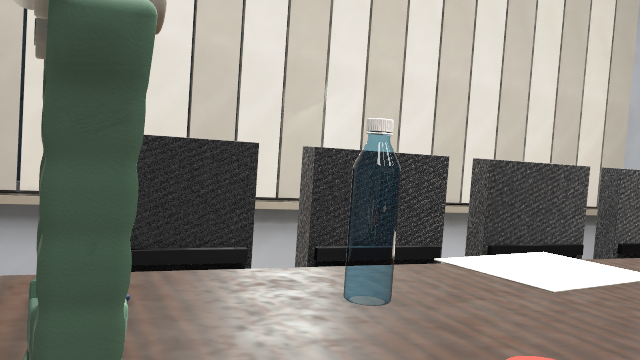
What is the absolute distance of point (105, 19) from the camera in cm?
12.6

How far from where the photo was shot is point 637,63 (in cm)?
449.1

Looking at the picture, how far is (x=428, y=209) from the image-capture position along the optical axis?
187.4cm

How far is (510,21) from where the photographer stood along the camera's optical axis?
3.858 m

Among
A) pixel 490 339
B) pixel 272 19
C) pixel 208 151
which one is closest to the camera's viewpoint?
pixel 490 339

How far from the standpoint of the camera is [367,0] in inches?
133.43

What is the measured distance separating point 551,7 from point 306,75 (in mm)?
1907

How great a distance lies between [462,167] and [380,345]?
129.93 inches

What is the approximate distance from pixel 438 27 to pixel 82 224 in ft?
12.088

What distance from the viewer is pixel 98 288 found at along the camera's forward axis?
15.1 centimetres

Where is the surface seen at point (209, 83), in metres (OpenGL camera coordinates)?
(-0.570, 0.498, -3.030)

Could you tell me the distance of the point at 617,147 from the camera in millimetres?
4394

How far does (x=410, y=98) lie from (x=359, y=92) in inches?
14.01

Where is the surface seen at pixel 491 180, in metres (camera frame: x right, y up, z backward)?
(0.577, -0.002, -1.977)

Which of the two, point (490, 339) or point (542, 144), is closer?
point (490, 339)

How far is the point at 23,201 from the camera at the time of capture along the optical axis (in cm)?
266.5

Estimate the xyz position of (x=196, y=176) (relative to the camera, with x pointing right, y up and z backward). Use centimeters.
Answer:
(-32.5, 0.9, -154.4)

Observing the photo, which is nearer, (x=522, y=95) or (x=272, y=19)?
(x=272, y=19)

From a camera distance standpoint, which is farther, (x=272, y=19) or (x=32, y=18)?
(x=272, y=19)

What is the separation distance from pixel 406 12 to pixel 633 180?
1731 mm

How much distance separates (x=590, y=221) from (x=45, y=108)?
4.844m

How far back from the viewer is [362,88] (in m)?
3.420

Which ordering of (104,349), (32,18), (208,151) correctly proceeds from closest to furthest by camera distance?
(104,349), (208,151), (32,18)
